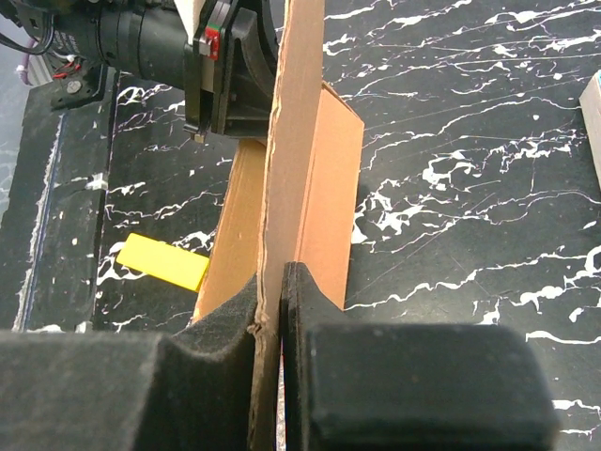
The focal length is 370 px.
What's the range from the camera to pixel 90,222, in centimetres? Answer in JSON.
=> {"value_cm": 37.4}
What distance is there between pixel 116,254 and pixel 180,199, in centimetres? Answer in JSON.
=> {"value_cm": 7.9}
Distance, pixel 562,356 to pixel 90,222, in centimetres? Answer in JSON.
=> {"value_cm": 41.9}
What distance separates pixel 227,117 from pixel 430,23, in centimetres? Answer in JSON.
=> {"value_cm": 25.2}
